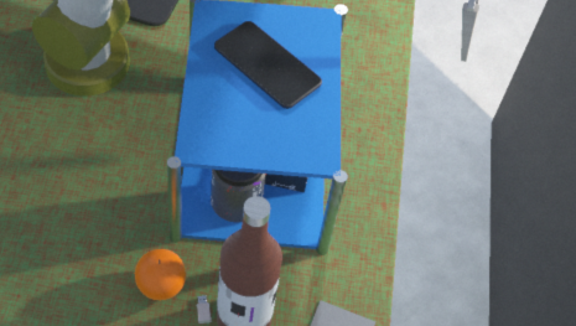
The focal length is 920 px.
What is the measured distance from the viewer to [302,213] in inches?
54.24

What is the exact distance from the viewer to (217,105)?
1237 millimetres

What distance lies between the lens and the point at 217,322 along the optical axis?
1.273 meters

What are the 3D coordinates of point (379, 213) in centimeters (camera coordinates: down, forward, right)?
(7.6, 140.0, 13.7)

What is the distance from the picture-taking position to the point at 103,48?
4.735 feet

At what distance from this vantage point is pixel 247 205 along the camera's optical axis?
3.401 ft

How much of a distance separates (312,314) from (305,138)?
25.6 centimetres

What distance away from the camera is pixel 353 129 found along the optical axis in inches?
58.38

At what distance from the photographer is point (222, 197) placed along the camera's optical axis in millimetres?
1307

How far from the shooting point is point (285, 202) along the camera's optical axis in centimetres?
138.6

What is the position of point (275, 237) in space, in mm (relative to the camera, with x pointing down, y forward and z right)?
(109, 1351, -18)

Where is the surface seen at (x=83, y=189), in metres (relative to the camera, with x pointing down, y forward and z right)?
(0.040, 1.376, -0.310)

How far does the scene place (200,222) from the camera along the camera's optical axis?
1.353 meters
